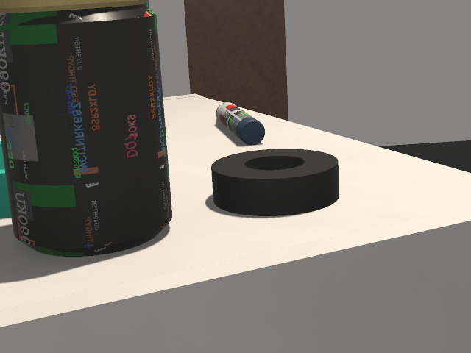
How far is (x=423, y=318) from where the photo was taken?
1.135 ft

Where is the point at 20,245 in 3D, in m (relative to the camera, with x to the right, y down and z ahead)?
(-0.099, 0.032, 0.348)

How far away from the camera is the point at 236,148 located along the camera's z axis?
0.524 m

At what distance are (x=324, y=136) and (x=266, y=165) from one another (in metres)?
0.146

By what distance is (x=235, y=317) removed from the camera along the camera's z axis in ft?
0.992

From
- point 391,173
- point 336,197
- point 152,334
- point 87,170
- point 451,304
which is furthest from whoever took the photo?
point 391,173

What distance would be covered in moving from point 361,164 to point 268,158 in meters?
0.077

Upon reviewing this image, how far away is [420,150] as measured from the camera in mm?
5032

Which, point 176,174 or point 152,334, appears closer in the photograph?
point 152,334

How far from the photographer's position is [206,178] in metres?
0.449

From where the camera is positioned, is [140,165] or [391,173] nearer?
[140,165]

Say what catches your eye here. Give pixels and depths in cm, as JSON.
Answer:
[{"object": "marker", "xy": [241, 123], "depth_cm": 53.2}]

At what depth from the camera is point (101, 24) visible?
0.303 metres

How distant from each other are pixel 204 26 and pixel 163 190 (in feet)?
9.597

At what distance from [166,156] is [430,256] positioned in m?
0.128

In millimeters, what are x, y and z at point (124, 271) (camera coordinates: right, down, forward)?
(-45, 39, 309)

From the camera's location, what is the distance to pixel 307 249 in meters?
0.320

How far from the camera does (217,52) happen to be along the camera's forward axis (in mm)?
3223
